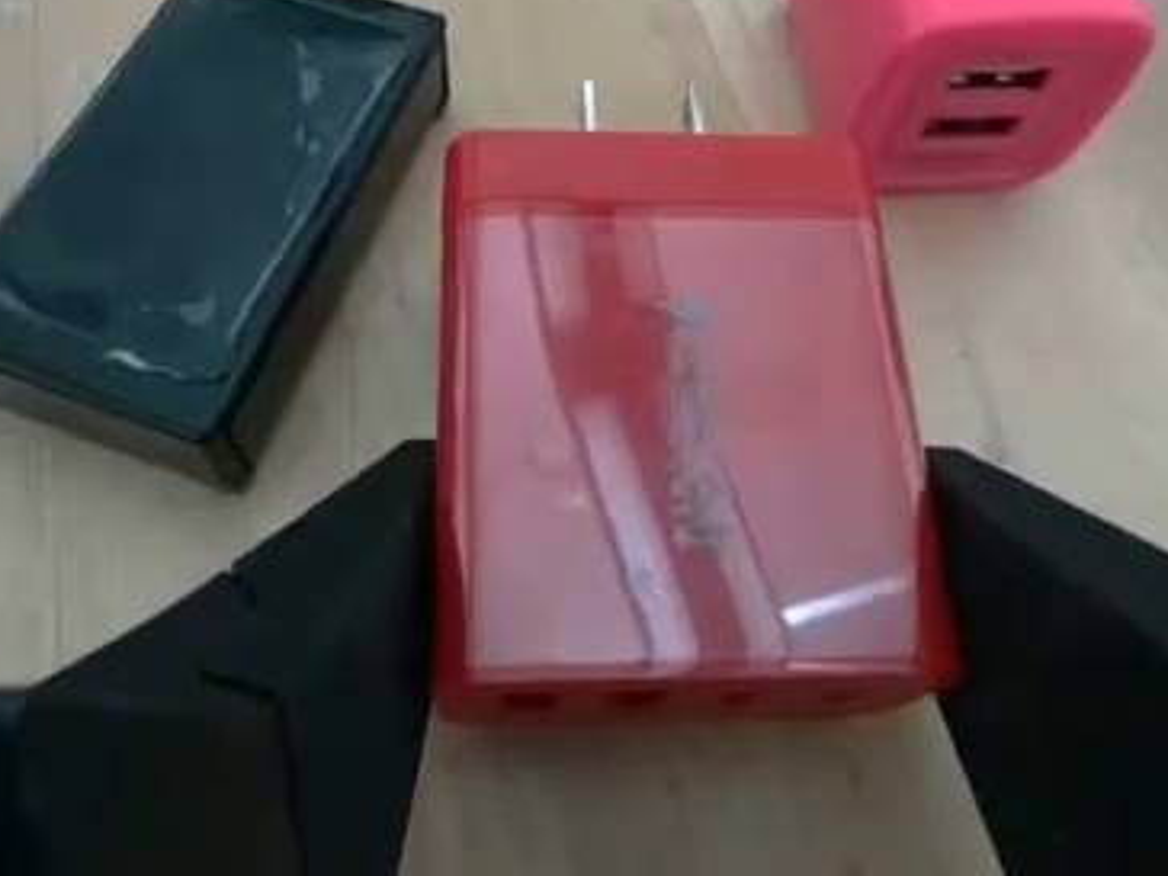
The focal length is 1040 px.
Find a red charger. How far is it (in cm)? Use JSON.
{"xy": [678, 447], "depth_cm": 8.9}
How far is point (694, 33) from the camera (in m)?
0.150
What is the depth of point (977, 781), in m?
0.087
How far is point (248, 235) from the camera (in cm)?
10.8
